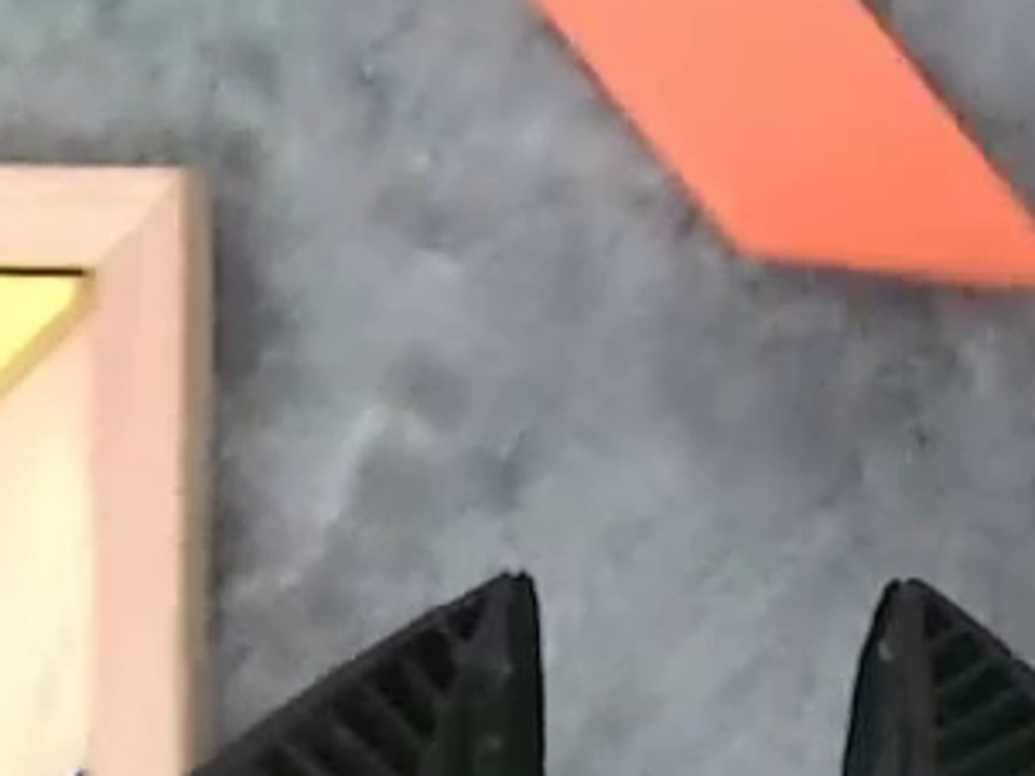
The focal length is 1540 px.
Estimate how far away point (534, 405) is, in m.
0.171
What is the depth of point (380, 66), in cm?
16.9
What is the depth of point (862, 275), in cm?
17.0
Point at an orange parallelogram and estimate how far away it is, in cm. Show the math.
Pixel: (708, 11)
Edges: (671, 165), (862, 5)
Apparent size = √((862 - 671)² + (165 - 5)²) = 249 px
Physical size ≈ 2.6 cm
Depth = focal length × physical size / apparent size = 1540 × 2.6 / 249 = 16.1 cm
